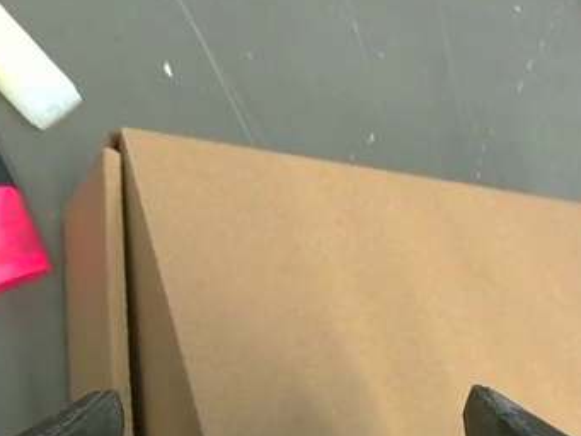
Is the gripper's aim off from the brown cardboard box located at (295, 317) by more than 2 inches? nope
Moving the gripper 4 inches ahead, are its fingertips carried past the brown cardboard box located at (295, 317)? yep
